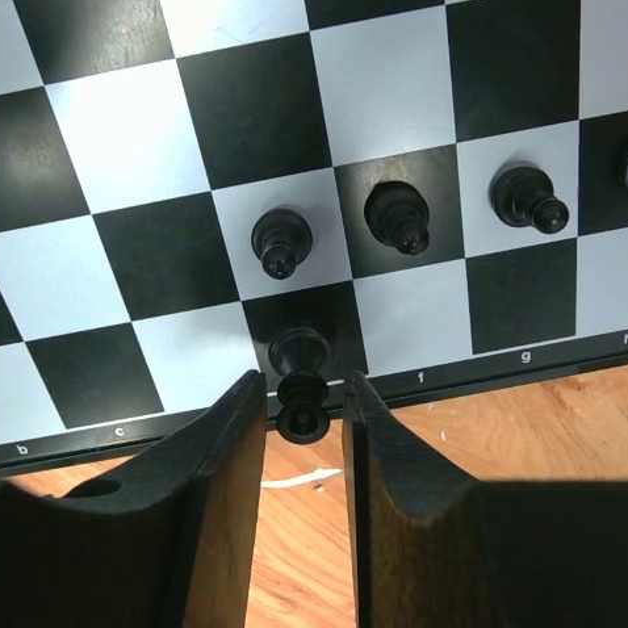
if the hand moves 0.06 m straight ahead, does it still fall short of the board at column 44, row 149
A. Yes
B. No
B
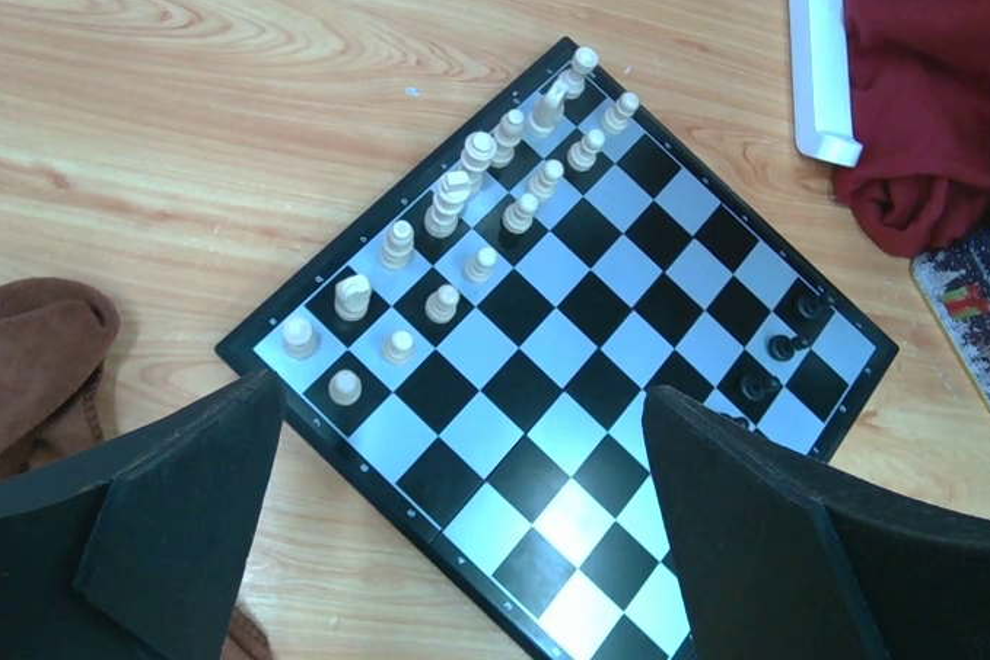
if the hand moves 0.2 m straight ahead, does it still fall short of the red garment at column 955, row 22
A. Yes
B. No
A
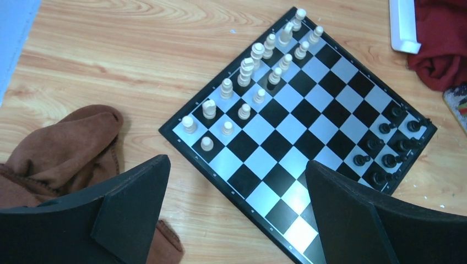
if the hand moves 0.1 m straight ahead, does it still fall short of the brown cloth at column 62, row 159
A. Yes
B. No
B
